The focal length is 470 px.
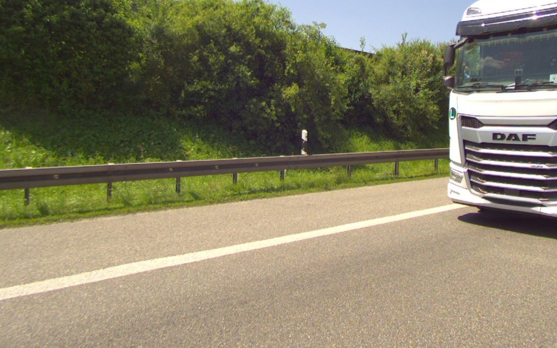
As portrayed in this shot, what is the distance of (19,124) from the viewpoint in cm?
1112

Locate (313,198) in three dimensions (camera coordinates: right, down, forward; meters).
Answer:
(0.70, 0.46, 9.37)

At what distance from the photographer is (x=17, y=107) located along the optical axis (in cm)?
1145

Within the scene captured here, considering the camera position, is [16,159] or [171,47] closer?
[16,159]

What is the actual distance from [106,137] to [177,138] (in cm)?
181

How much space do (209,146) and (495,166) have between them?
808 cm

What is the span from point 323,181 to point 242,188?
2.12 meters

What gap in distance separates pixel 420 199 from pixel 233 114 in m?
7.30

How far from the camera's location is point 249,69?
47.4 ft

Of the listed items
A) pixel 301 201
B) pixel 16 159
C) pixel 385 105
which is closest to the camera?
pixel 301 201

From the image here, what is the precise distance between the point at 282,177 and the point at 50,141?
551 centimetres

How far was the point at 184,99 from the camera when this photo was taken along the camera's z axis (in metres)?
13.8

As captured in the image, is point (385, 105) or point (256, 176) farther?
point (385, 105)

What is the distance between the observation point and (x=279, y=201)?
904 cm

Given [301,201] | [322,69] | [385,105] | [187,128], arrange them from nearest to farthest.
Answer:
1. [301,201]
2. [187,128]
3. [322,69]
4. [385,105]

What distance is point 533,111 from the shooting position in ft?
21.0

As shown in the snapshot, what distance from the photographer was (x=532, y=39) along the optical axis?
7766 millimetres

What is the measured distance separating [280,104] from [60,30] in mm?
6311

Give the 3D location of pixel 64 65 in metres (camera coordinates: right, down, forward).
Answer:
(-5.56, -2.72, 12.06)

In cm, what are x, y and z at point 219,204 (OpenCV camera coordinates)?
(-108, 53, 875)

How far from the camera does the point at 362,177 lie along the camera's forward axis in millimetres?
12018

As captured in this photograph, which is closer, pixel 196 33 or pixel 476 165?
pixel 476 165

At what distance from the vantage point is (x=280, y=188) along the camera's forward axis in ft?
33.4
